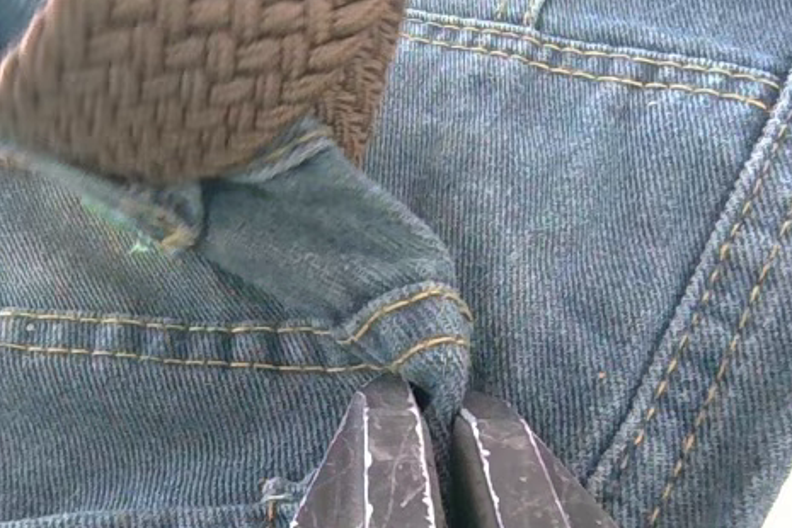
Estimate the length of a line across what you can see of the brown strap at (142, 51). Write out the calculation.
Physical span ~ 5.0 cm
Edge pixels: (7, 51), (392, 51)
Span in the image = 392 - 7 = 385 px
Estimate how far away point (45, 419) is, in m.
0.11
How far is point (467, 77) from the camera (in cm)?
12.8
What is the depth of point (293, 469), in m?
0.10
